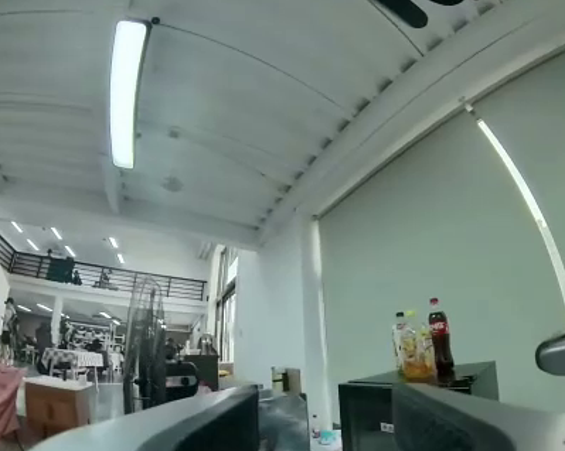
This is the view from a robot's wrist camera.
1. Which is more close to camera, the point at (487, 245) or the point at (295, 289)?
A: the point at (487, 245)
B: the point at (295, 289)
A
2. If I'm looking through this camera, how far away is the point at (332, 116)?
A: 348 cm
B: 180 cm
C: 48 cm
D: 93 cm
B
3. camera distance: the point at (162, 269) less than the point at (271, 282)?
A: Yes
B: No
B
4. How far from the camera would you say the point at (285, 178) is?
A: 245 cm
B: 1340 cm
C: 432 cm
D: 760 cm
A
